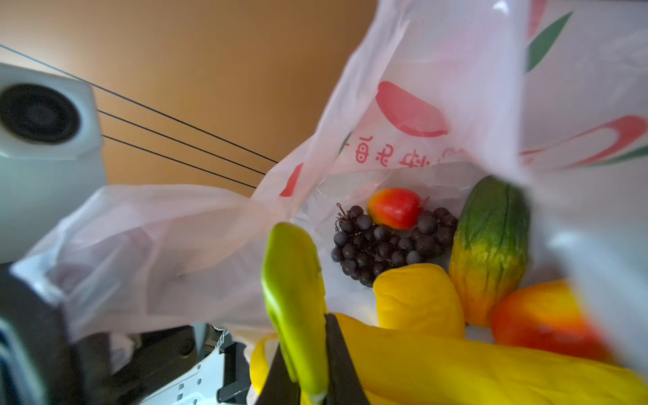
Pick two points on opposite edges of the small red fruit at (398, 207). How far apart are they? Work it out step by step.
Physical size ≈ 5.6 cm
Edge pixels: (369, 199), (418, 214)
Size in pixels = √((418 - 369)² + (214 - 199)²) = 51 px
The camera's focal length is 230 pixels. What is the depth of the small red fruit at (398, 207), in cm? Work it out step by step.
Distance from the camera = focal length × physical size / size in pixels = 230 × 5.6 / 51 = 25.3 cm
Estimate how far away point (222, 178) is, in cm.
48.8
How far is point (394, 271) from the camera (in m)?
0.210
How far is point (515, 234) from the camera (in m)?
0.175
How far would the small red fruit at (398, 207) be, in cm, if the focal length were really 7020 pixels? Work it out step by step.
Distance from the camera = focal length × physical size / size in pixels = 7020 × 5.6 / 51 = 770.8 cm
